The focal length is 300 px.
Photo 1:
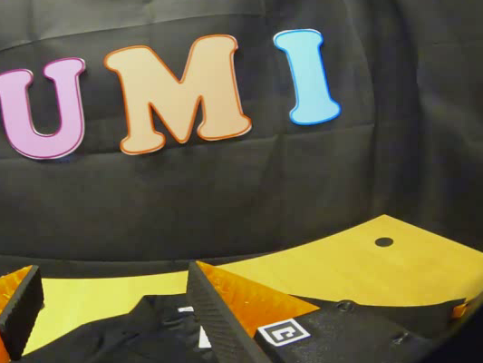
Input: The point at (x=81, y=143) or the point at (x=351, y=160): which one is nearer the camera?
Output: the point at (x=81, y=143)
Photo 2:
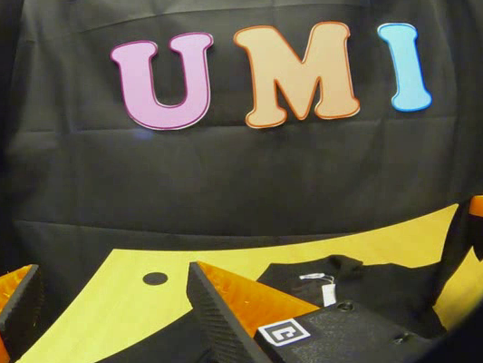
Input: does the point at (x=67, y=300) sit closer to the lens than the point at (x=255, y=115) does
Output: no
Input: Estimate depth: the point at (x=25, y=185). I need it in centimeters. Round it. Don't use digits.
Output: seventy-two centimetres
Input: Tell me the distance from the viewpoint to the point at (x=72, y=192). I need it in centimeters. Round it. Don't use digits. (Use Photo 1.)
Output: sixty-three centimetres
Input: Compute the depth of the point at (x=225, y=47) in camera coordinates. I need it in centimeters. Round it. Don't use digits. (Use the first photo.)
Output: sixty-five centimetres
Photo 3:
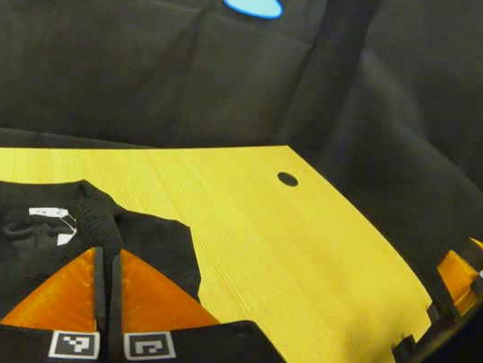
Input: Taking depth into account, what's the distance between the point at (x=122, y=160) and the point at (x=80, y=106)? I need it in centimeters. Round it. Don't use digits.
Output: seventeen centimetres
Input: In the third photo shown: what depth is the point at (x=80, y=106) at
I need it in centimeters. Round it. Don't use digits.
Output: forty-nine centimetres
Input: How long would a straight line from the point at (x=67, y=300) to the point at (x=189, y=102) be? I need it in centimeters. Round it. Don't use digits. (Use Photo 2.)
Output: ninety centimetres
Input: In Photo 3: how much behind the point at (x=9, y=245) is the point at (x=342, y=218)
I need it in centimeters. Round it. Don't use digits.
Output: thirty-five centimetres
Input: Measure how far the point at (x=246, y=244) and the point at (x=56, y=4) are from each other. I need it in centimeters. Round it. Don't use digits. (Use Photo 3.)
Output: fifty-five centimetres
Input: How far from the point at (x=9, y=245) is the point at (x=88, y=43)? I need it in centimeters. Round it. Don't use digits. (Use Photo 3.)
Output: forty-two centimetres
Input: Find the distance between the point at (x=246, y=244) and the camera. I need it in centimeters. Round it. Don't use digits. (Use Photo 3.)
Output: forty-one centimetres
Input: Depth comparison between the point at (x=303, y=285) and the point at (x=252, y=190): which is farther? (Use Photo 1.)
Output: the point at (x=252, y=190)
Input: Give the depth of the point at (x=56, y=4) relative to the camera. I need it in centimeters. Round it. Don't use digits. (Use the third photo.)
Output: thirty-three centimetres
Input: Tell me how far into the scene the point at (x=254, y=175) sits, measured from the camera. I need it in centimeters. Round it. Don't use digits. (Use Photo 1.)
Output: seventy-four centimetres
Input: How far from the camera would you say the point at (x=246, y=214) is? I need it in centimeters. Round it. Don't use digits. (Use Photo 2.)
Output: eighty-one centimetres
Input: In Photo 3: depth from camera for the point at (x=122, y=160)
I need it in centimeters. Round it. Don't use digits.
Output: forty-seven centimetres
